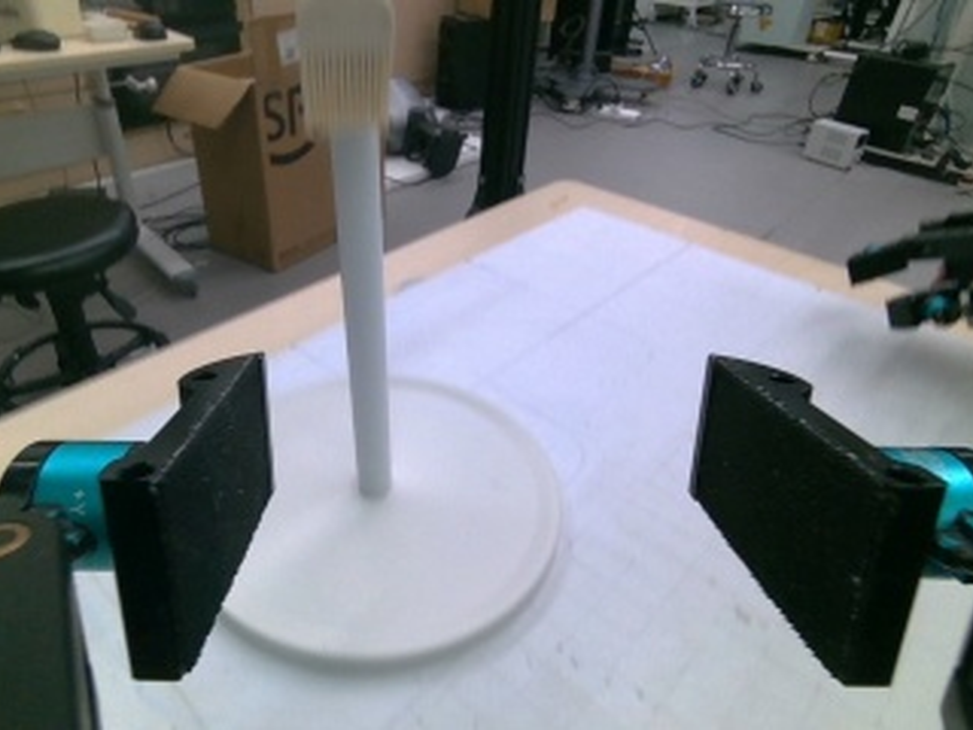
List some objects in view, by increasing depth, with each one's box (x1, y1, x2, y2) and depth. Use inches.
- beige brush: [298, 0, 395, 499], 9.0 in
- white round stand: [225, 380, 563, 663], 13.8 in
- black computer mouse: [9, 30, 61, 52], 53.4 in
- black computer mouse: [134, 18, 167, 40], 59.3 in
- brown cardboard box: [155, 15, 338, 271], 72.2 in
- white power adapter box: [803, 119, 867, 170], 114.5 in
- brown cardboard box: [809, 18, 845, 46], 189.6 in

